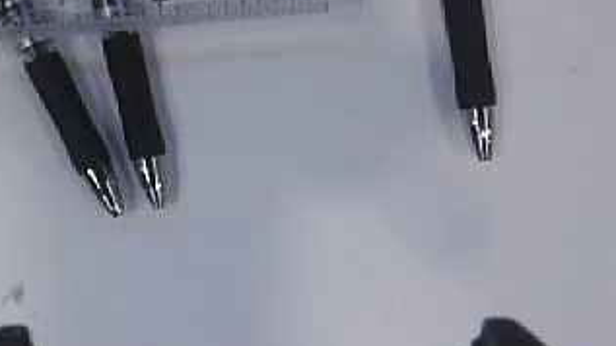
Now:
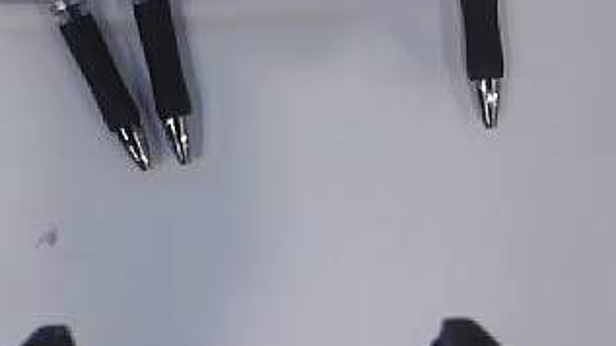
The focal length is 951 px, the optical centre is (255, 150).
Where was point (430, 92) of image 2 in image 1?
[419, 124]
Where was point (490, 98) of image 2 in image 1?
[483, 128]
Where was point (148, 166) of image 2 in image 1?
[120, 213]
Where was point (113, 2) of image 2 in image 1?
[82, 39]
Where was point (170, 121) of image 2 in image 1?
[142, 162]
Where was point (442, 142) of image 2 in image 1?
[434, 177]
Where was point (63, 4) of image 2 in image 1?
[28, 42]
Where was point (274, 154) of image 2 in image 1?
[255, 195]
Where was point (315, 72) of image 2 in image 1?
[296, 107]
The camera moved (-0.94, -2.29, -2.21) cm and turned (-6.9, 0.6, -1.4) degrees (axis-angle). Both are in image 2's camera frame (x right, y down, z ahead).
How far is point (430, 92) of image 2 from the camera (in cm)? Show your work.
In image 1: (419, 124)
Lens distortion: small
Corrected for the turn = (419, 124) rotated by (6.9, -0.6, 1.4) degrees = (412, 13)
Parallax in y = 13 - 92 = -79 px
Pixels from centre = 13 - 150 = -137 px
Depth = (focal length * move down - pixels from centre * move ahead) / parallax = (951 * (-2.29) - (-137) * (-2.21)) / (-79) = (-2177.79 - 302.77) / (-79) = -2480.56 / (-79) = 31.4 cm
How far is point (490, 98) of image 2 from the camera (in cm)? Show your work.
In image 1: (483, 128)
Lens distortion: small
Corrected for the turn = (483, 128) rotated by (6.9, -0.6, 1.4) degrees = (477, 18)
Parallax in y = 18 - 98 = -80 px
Pixels from centre = 18 - 150 = -132 px
Depth = (focal length * move down - pixels from centre * move ahead) / parallax = (951 * (-2.29) - (-132) * (-2.21)) / (-80) = (-2177.79 - 291.72) / (-80) = -2469.51 / (-80) = 30.9 cm
